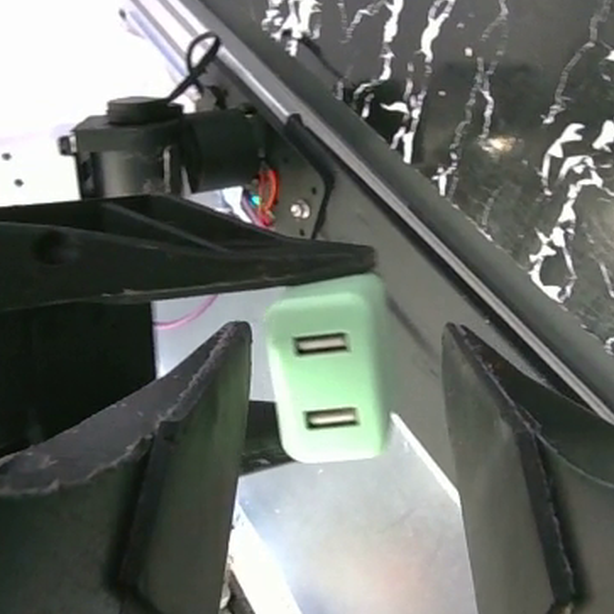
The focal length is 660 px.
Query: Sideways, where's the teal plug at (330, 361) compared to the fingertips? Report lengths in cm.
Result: 0.4 to the left
